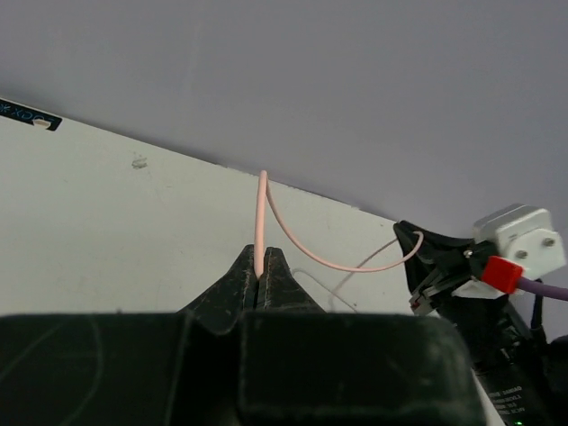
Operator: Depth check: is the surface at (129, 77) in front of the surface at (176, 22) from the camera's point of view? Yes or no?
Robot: no
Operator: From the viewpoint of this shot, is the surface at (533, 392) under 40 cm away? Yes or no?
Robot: yes
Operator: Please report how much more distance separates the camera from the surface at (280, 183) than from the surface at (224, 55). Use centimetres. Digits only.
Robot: 22.4
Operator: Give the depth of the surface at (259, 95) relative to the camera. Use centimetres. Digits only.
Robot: 56.3
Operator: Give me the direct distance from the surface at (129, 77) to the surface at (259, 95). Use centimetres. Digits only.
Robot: 21.0
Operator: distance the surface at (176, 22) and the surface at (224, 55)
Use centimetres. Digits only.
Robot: 7.6
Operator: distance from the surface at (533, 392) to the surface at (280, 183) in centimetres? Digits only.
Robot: 55.0
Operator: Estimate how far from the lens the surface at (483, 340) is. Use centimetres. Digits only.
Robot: 28.0
